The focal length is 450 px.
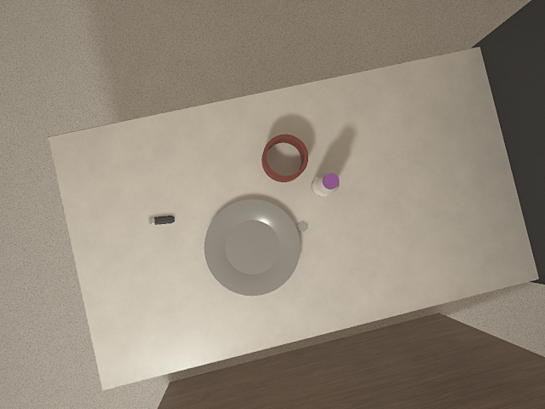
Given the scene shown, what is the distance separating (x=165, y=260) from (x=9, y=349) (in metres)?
0.958

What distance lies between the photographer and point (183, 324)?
3.028 ft

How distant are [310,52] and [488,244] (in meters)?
0.981

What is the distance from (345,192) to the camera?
3.155 ft

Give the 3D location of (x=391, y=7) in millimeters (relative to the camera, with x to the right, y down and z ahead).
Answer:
(440, -729, 1676)

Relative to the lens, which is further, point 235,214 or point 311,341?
point 311,341

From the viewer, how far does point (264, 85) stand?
1626 millimetres

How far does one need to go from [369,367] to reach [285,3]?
1.264 meters

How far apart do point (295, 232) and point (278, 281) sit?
10.7 centimetres

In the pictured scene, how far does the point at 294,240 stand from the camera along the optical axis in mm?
936

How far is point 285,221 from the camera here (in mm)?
937

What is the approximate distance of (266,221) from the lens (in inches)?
37.04

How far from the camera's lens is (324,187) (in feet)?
2.847

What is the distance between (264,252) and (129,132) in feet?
1.224

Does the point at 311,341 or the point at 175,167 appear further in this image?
the point at 311,341

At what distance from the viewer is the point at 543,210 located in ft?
3.004

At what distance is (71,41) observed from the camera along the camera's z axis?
5.205 feet

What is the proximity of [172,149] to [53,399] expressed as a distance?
3.582 feet

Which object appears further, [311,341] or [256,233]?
[311,341]

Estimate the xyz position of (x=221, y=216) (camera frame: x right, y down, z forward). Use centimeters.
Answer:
(-10.4, 2.4, 92.7)

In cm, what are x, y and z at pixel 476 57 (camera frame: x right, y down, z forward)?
(45.0, -32.4, 99.9)
